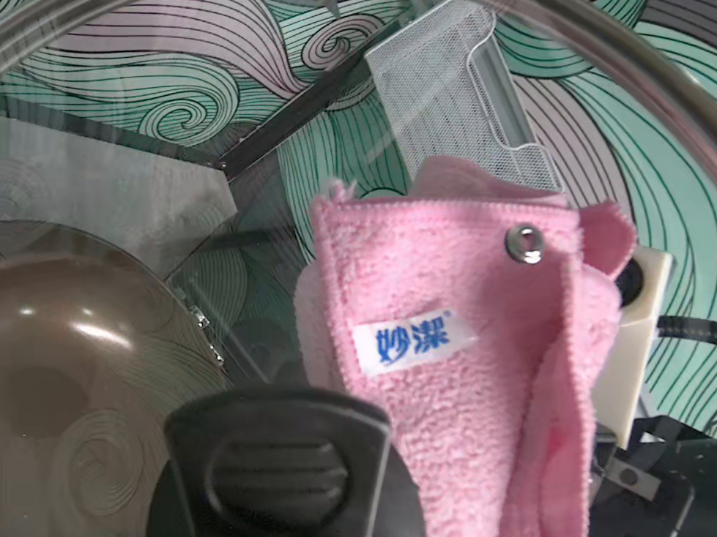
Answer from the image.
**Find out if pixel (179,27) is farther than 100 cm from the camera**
no

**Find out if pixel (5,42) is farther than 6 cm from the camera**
yes

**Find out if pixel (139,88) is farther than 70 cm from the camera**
no

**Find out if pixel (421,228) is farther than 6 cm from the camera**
yes

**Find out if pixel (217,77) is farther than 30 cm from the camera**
yes

